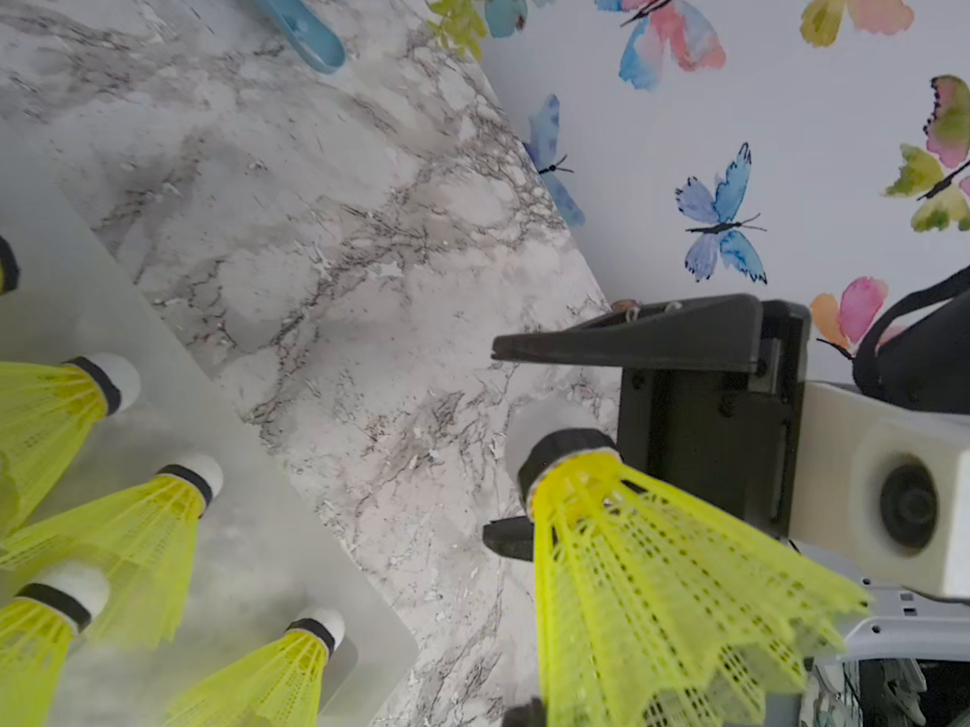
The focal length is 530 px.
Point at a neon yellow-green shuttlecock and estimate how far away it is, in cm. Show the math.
Pixel: (241, 723)
Edges: (201, 681), (316, 713)
Apparent size = √((316 - 201)² + (713 - 681)²) = 119 px
Actual size ≈ 4.9 cm
Distance from the camera = focal length × actual size / apparent size = 530 × 4.9 / 119 = 21.8 cm
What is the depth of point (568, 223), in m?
0.687
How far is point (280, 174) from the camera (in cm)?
35.2
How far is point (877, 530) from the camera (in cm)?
12.1
